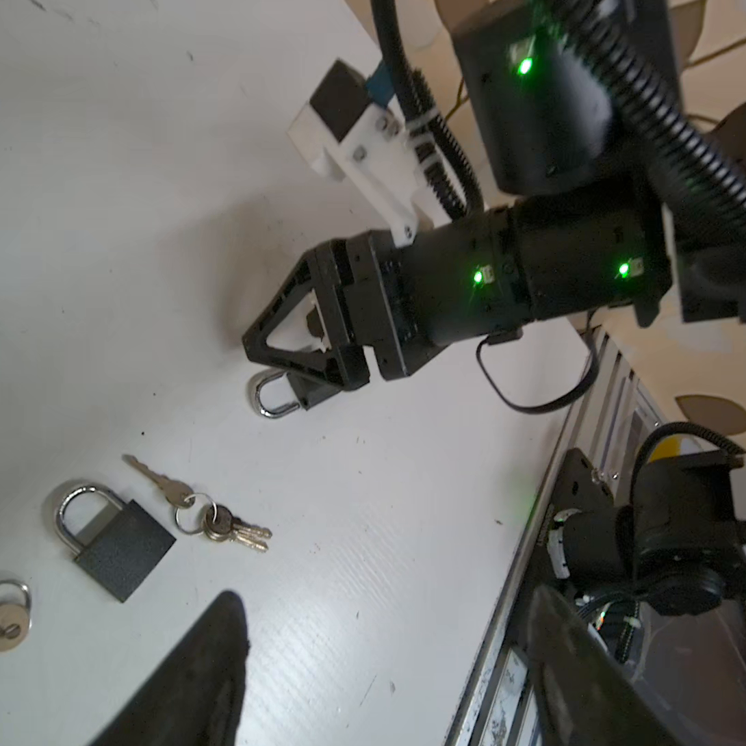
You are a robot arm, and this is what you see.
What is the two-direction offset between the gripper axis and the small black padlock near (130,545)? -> Left: 12 cm and down: 8 cm.
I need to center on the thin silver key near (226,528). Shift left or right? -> Left.
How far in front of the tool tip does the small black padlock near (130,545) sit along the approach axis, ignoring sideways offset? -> Roughly 9 cm.
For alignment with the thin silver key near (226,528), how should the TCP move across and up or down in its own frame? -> Left: 9 cm and down: 10 cm.
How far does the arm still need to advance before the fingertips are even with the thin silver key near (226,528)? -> Roughly 12 cm.
